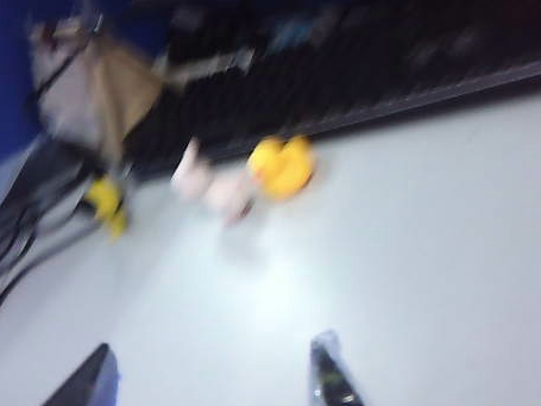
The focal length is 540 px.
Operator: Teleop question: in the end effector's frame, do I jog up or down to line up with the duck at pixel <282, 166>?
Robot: down
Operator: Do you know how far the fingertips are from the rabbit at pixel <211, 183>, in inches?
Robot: 12.9
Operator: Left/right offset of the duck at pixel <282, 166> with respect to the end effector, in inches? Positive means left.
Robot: -0.7
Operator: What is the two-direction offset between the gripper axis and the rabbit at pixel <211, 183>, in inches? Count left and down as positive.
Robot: (1.5, 6.6)
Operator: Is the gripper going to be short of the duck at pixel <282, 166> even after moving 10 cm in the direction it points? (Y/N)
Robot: Y.
